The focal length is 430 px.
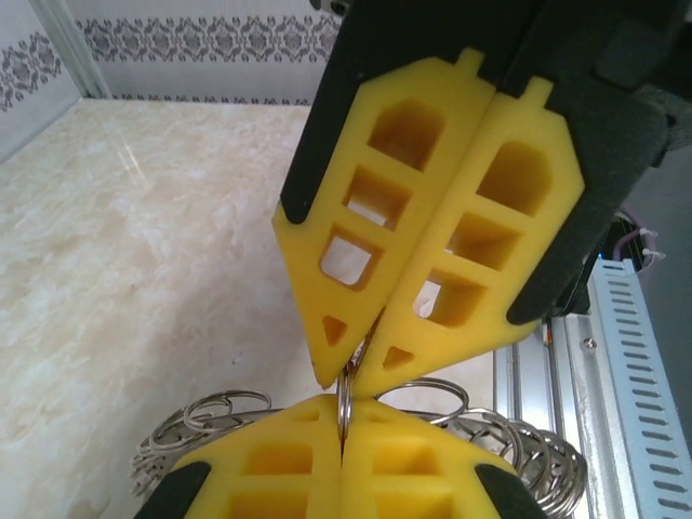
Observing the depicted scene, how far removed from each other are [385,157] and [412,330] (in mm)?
33

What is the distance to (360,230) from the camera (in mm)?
77

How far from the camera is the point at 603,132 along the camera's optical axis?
0.067 m

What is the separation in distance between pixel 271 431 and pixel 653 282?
43.6 centimetres

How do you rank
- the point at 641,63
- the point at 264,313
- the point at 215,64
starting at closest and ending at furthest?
1. the point at 641,63
2. the point at 264,313
3. the point at 215,64

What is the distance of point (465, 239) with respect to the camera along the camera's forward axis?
0.281 feet

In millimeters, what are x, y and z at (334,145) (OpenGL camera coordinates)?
(-1, 20, -73)

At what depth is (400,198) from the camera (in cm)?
7.8

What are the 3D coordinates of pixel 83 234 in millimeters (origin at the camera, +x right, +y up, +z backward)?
(-306, 35, -506)

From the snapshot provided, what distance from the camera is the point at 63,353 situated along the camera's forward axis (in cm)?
39.4

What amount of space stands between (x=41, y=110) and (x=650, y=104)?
0.896 metres

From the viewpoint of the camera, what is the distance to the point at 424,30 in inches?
2.62

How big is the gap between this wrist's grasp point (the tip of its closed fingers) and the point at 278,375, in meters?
0.278

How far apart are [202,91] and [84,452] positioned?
2.102 feet

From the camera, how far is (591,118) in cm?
6.7

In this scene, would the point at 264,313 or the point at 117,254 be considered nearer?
the point at 264,313

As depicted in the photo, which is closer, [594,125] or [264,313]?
[594,125]

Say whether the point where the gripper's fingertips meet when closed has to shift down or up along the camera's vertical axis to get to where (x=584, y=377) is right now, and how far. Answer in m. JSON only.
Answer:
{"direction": "down", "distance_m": 0.057}

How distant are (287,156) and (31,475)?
431 mm

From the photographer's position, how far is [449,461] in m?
0.066

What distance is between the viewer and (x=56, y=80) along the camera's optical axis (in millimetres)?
747

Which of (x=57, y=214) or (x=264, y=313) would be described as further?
(x=57, y=214)

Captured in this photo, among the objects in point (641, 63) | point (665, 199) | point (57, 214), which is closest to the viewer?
point (641, 63)

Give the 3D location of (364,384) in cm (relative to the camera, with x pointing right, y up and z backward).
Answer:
(0.5, -2.4, -8.6)

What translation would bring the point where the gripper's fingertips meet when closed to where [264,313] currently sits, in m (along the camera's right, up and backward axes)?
(-0.072, -0.013, -0.311)

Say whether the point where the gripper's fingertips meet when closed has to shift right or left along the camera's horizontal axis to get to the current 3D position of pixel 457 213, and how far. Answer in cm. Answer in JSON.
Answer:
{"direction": "right", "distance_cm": 2.0}

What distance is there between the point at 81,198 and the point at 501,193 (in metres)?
0.605
